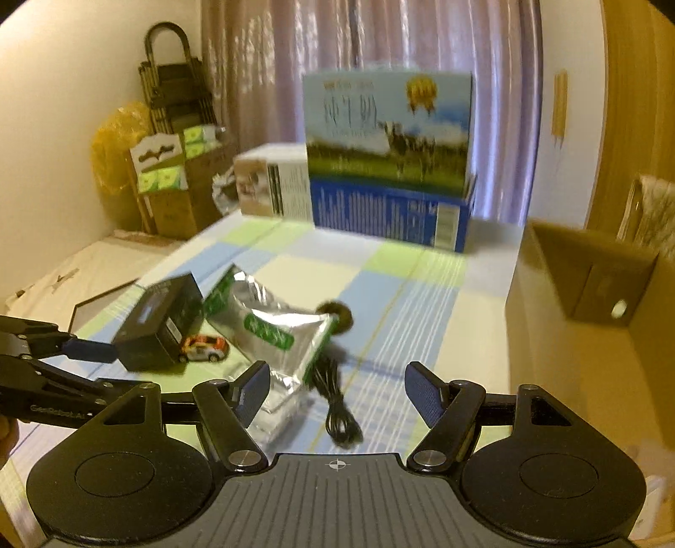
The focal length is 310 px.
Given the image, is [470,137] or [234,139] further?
[234,139]

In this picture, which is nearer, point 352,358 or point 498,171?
point 352,358

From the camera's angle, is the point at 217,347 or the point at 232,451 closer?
the point at 232,451

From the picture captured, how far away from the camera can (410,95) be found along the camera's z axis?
0.384 metres

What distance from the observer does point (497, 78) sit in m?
0.986

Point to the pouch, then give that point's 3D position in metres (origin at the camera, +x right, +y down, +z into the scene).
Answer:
(274, 329), at (-0.062, 0.038, 0.313)

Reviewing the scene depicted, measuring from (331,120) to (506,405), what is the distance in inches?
19.36

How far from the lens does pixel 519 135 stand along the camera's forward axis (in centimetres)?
106.1

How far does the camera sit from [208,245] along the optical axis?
557 millimetres

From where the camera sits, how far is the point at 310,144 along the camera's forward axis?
1.641 feet

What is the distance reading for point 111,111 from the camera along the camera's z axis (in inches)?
45.64

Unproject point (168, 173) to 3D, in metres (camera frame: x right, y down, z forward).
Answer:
(-0.645, -0.454, 1.033)

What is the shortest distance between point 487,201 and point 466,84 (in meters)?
1.114

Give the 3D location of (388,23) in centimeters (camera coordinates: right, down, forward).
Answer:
(23.4, -121.1, 102.9)

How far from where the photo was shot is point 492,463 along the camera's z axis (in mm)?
49

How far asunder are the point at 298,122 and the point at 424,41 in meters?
0.787

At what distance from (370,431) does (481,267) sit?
322mm

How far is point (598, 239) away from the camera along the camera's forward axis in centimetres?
26.9
